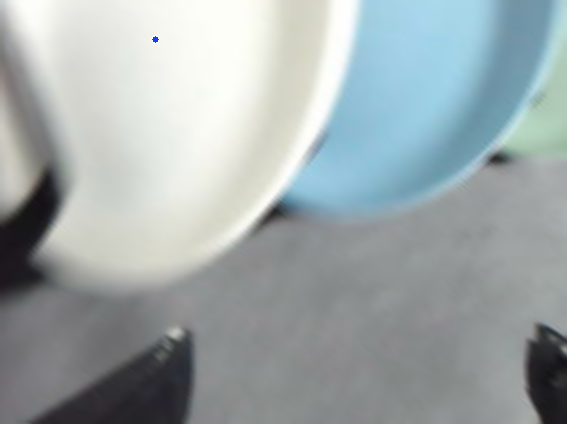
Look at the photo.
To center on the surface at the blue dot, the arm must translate left.
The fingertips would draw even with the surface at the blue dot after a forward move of 0.20 meters.
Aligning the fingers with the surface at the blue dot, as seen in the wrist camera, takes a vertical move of 0.03 meters up.
